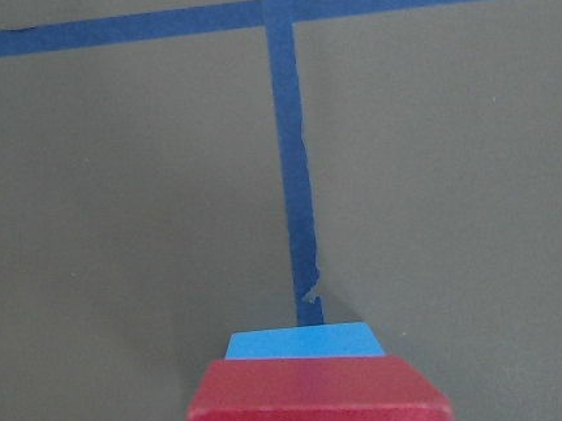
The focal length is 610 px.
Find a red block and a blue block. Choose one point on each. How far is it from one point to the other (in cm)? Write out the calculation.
Red block: pixel (321, 412), depth: about 12.1 cm
Blue block: pixel (254, 346), depth: about 20.1 cm
Offset across the image: about 1.9 cm
Depth offset = 20.1 - 12.1 = 8.0 cm
Straight-line distance = sqrt(offset across the image^2 + depth offset^2) = sqrt(1.9^2 + 8.0^2) = 8.2 cm
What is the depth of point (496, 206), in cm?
21.8
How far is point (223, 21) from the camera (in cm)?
22.2
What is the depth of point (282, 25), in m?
0.221
